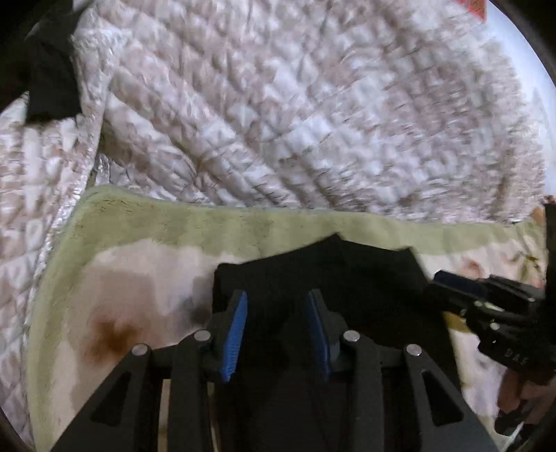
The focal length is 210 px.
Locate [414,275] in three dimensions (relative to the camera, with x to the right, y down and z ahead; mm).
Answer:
(143, 37, 183)

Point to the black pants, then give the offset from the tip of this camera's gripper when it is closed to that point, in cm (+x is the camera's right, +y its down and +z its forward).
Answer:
(312, 274), offset (3.2, -0.5, 4.2)

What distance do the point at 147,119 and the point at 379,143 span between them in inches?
11.72

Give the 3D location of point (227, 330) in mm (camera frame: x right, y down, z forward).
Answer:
(-20, 38, 82)

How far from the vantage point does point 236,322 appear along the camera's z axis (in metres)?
0.091

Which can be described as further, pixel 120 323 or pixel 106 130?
pixel 106 130

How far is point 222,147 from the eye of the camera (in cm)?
22.4

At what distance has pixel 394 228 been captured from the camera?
0.865 feet

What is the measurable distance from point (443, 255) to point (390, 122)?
0.722ft

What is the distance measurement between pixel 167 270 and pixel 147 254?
0.094 feet

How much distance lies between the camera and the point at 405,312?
157mm

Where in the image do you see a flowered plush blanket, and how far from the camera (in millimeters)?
(138, 271), 165 millimeters

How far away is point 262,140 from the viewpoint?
0.228 m

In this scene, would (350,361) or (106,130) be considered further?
(106,130)

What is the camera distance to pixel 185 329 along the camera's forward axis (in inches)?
5.79

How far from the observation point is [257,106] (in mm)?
204

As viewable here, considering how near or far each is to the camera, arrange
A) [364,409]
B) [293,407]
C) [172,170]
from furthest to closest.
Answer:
[172,170], [293,407], [364,409]

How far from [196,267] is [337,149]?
0.705 feet

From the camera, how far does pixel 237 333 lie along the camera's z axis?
0.287 feet
